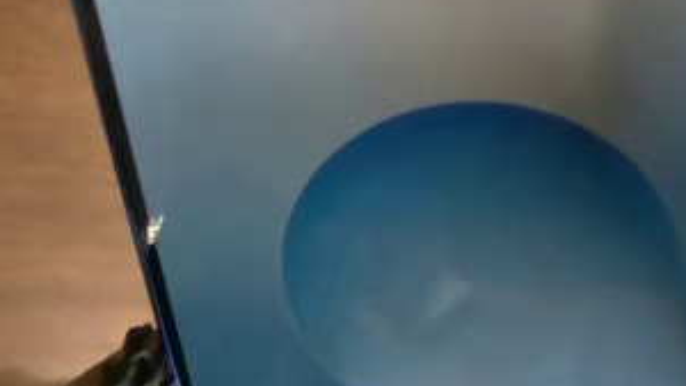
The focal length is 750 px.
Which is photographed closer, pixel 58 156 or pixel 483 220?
pixel 483 220

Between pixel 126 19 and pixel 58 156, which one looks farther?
pixel 58 156

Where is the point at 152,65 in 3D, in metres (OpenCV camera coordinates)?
(-0.019, -0.013, 0.079)

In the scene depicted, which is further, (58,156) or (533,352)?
(58,156)

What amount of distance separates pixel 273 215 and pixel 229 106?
14mm

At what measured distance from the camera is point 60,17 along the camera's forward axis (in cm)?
25.2

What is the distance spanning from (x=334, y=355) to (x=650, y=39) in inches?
2.07

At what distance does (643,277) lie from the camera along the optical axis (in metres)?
0.081

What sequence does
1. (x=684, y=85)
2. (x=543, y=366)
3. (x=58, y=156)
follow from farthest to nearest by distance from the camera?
(x=58, y=156)
(x=543, y=366)
(x=684, y=85)

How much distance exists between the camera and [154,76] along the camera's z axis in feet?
0.262

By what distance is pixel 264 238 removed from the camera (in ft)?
0.287

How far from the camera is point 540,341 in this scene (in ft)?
0.287

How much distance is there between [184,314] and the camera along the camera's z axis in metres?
0.095

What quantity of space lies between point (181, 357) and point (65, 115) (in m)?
0.195

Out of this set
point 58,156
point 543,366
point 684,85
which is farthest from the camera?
point 58,156

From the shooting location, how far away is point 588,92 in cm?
7.1

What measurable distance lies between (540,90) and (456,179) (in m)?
0.014

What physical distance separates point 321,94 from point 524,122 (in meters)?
0.021

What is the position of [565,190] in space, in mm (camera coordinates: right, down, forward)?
(24, 0, 78)

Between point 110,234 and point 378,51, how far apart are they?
0.824 ft

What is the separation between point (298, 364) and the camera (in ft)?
0.313

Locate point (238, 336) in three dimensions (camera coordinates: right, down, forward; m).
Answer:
(-0.012, 0.017, 0.095)

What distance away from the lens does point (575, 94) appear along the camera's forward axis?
72mm
